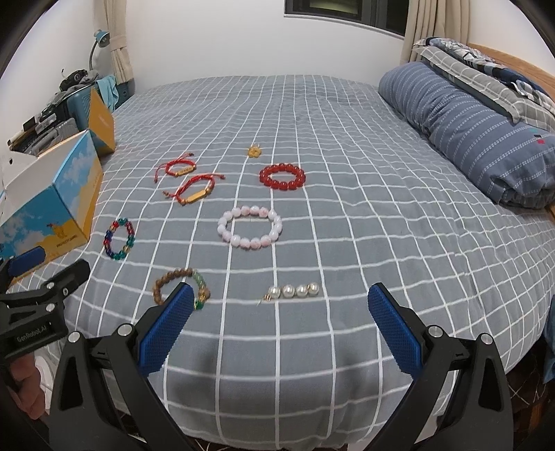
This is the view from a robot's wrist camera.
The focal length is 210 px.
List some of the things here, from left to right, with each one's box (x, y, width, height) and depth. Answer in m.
- multicolored bead bracelet: [103, 218, 32, 43], 0.222 m
- multicolored bead bracelet: [153, 268, 57, 42], 0.188 m
- red string bracelet: [154, 153, 42, 30], 0.360 m
- red string bracelet: [163, 173, 62, 32], 0.288 m
- pearl hair clip: [217, 206, 66, 44], 0.239 m
- red bead bracelet: [259, 163, 47, 28], 0.325 m
- pearl hair clip: [262, 282, 58, 19], 0.201 m

